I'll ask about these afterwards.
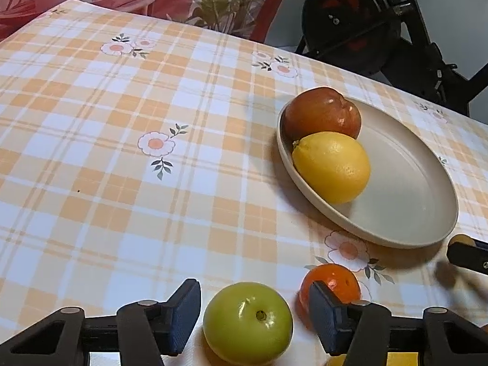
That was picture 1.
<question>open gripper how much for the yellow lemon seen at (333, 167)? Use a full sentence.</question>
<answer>Width-wise, the yellow lemon seen at (333, 167) comes in at 2.4 inches.</answer>
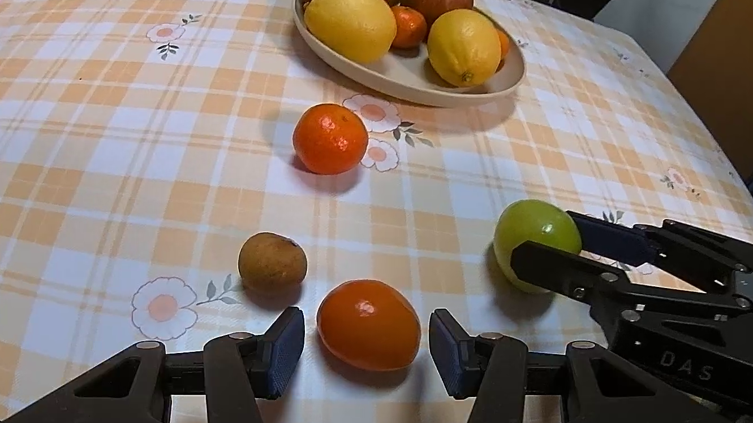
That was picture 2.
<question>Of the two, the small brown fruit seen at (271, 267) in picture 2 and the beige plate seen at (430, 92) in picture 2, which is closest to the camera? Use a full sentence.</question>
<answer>Looking at the small brown fruit seen at (271, 267) in picture 2 and the beige plate seen at (430, 92) in picture 2, the camera sits closer to the small brown fruit.</answer>
